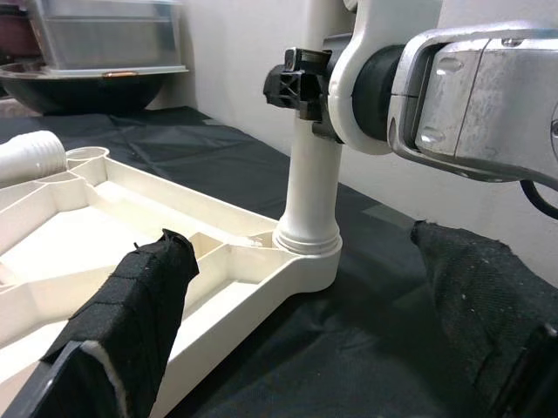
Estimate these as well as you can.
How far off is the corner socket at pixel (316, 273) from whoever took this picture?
28.6 cm.
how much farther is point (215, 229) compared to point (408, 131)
20.6 cm.
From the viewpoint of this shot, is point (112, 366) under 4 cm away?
No.
